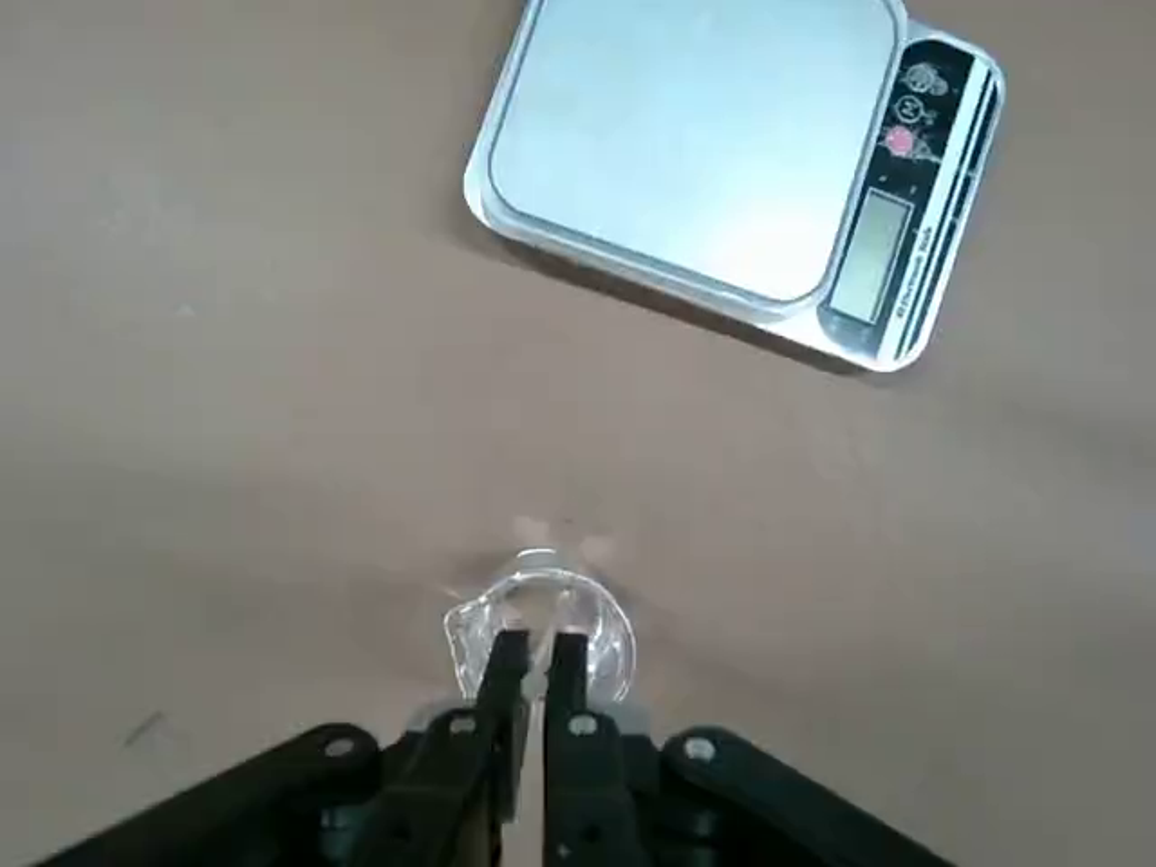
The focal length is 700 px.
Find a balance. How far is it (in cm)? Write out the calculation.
Location: (696, 145)
Edge pixels: (511, 48), (967, 216)
Size in pixels = √((967 − 511)² + (216 − 48)²) = 486 px
Real size ≈ 19.9 cm
Depth = focal length × real size / size in pixels = 700 × 19.9 / 486 = 28.7 cm
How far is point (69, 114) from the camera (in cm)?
28.7
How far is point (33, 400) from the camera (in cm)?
28.4
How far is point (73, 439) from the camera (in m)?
0.285
